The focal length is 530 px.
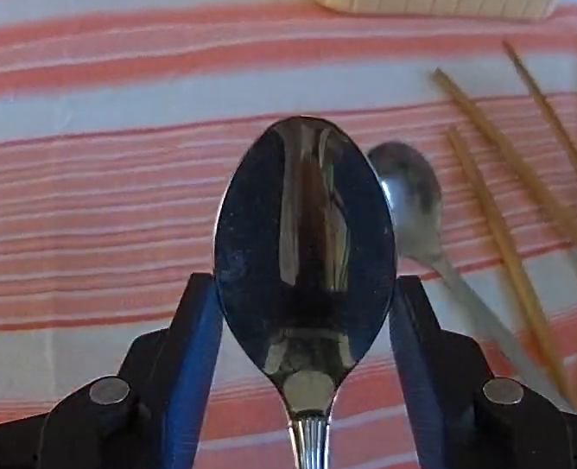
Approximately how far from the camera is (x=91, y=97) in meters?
0.219

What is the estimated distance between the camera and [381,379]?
0.575ft

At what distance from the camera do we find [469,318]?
0.614ft

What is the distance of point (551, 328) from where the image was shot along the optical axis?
187 mm

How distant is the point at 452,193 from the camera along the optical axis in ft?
0.696

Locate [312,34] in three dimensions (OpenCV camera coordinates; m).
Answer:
(0.011, -0.098, 0.248)

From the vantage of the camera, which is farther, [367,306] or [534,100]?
[534,100]

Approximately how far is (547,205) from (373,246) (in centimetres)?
13.6

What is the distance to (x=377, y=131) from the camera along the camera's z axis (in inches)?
8.82

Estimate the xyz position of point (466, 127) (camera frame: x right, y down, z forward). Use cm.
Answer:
(8.1, -4.7, 23.0)

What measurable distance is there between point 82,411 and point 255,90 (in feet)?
0.583

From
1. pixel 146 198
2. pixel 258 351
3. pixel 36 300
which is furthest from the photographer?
pixel 146 198

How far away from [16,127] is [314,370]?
0.177m

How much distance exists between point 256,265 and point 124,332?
0.085 m

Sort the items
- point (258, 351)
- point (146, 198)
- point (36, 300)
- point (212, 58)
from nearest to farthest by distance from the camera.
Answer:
1. point (258, 351)
2. point (36, 300)
3. point (146, 198)
4. point (212, 58)

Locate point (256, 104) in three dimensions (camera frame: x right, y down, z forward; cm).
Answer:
(-1.4, -5.5, 22.4)

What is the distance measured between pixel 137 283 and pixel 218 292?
0.263 feet

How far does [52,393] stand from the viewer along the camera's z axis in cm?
16.3

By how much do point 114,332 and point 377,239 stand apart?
10.5cm

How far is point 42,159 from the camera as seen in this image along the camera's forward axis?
0.665 ft

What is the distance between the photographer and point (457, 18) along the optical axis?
26.6 cm

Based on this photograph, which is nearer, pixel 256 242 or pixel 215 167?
pixel 256 242

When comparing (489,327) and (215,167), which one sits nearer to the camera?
(489,327)
